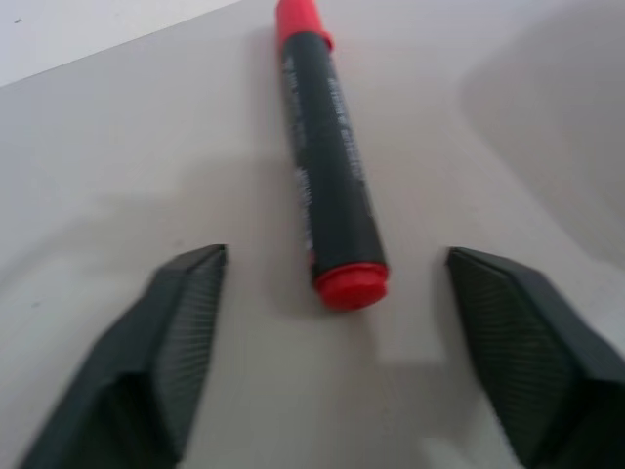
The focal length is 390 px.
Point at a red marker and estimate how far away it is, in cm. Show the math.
Location: (328, 166)
Edges: (294, 158), (356, 148)
Size in pixels = sqrt((356 - 294)**2 + (158 - 148)**2) = 63 px
Real size ~ 1.7 cm
Distance from the camera = focal length * real size / size in pixels = 390 * 1.7 / 63 = 10.5 cm
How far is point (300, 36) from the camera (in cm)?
12.9
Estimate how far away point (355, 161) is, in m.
0.105
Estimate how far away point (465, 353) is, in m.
0.090
